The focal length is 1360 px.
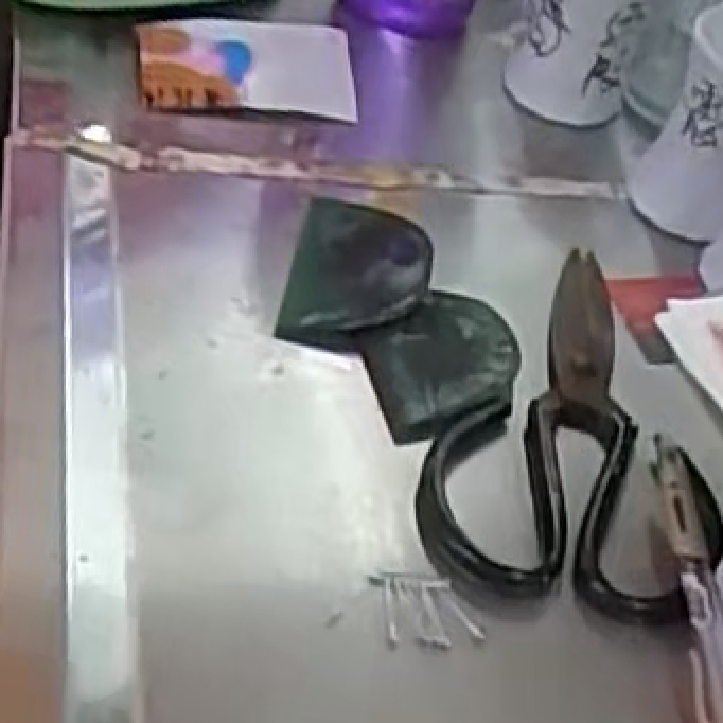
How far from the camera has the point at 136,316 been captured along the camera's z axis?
20.16 inches

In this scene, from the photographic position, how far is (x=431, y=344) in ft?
1.694

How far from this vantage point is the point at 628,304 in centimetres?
57.4

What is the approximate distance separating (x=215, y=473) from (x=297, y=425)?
0.124ft

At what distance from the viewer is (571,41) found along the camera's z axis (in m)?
0.635

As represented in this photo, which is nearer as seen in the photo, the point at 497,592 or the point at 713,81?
the point at 497,592

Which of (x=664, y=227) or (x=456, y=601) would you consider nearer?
(x=456, y=601)

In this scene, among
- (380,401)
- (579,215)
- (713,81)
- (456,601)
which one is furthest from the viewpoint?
(579,215)

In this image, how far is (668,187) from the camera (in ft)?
2.009

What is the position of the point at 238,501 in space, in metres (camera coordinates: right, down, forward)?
(-0.041, 0.047, 0.453)

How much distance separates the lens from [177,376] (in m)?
0.493

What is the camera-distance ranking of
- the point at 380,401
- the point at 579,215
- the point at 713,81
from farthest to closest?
1. the point at 579,215
2. the point at 713,81
3. the point at 380,401

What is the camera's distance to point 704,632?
428mm

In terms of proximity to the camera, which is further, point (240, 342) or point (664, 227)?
point (664, 227)

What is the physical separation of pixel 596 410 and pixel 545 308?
82 millimetres

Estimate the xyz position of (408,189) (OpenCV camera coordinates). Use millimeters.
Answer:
(20, -74, 599)

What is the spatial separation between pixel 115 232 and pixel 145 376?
0.258ft

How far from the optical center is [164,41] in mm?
626

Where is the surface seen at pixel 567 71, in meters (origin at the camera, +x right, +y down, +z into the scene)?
(0.097, -0.136, 0.652)

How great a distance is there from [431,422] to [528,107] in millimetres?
238

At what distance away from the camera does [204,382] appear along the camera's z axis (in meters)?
0.494

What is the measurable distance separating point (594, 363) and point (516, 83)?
0.187 meters

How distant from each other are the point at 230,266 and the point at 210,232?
2.5cm
